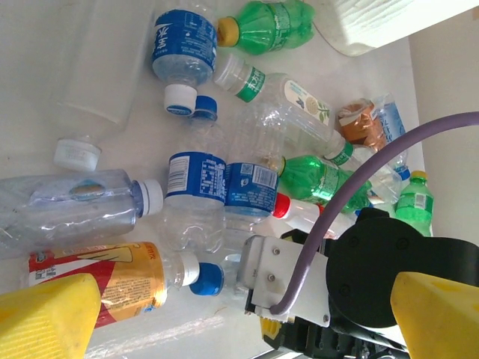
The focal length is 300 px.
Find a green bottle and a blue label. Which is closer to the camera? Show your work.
Green bottle: at (272, 26), depth ≈ 34.6 cm
Blue label: at (185, 33), depth ≈ 26.9 cm
Depths: 26.9 < 34.6
Closer: blue label
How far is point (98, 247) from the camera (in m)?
0.227
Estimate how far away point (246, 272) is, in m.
0.214
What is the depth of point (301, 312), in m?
0.208
